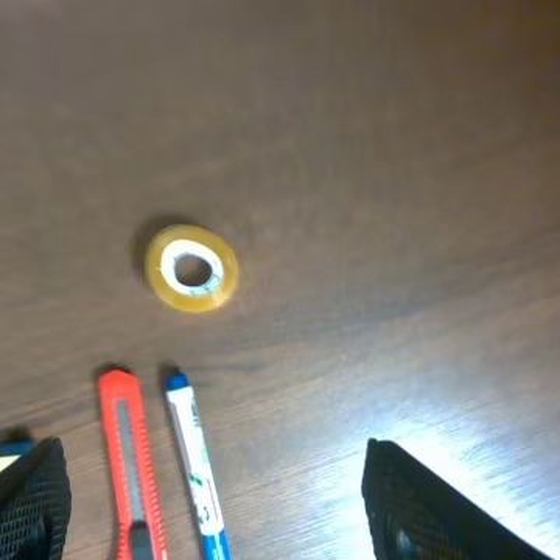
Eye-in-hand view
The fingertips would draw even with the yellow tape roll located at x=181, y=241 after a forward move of 0.228 meters.
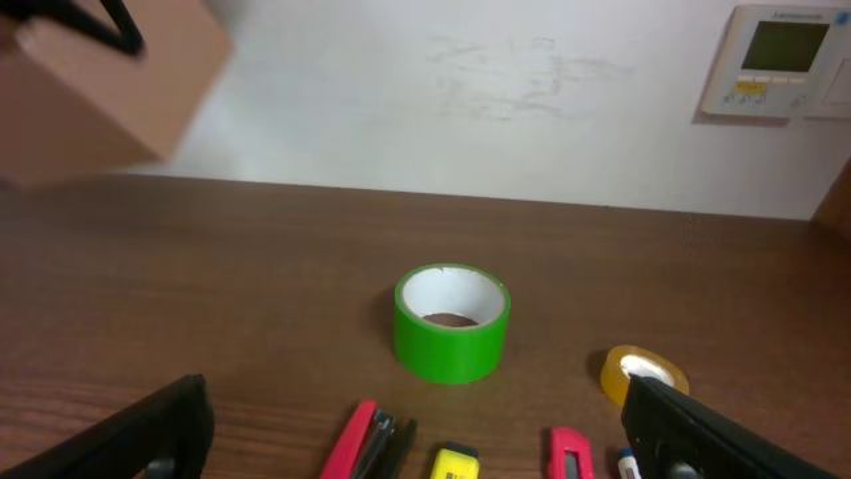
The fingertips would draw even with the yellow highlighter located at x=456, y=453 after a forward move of 0.108 meters.
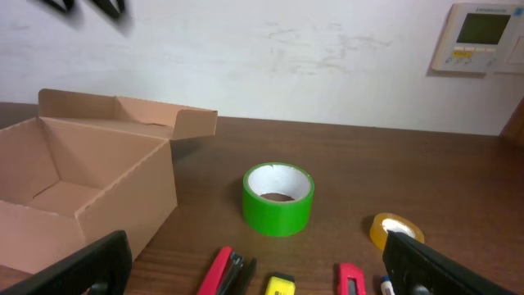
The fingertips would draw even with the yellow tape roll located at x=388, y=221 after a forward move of 0.187 meters.
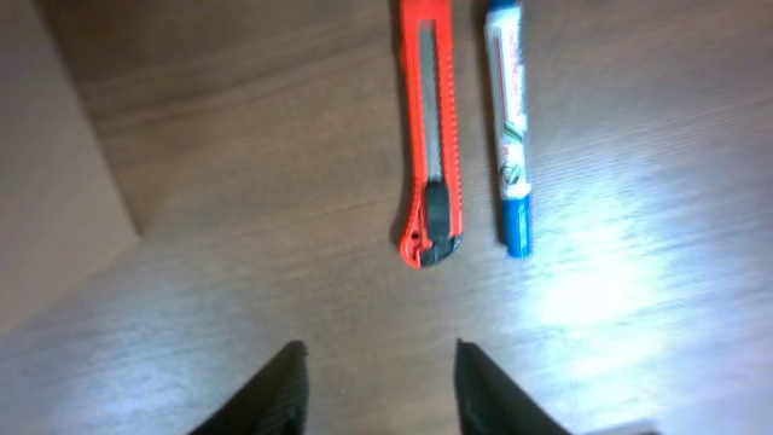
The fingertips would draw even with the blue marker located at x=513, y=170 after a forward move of 0.129 meters.
